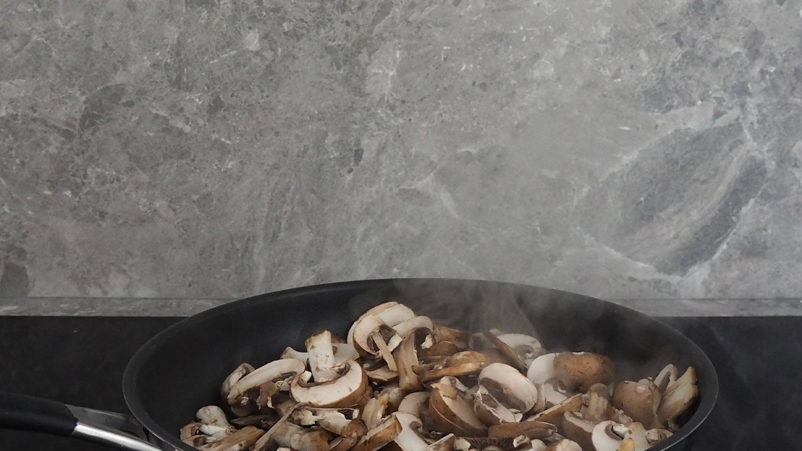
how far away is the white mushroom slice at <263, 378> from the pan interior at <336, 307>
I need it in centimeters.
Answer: ~6.6 cm.
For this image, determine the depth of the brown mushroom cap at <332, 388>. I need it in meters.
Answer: ~0.500 m.
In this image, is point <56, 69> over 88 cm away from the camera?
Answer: No.
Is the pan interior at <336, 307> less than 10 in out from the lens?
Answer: No.
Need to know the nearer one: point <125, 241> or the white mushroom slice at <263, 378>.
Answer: The white mushroom slice at <263, 378>.
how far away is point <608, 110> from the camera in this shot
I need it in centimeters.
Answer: ~62.4 cm.
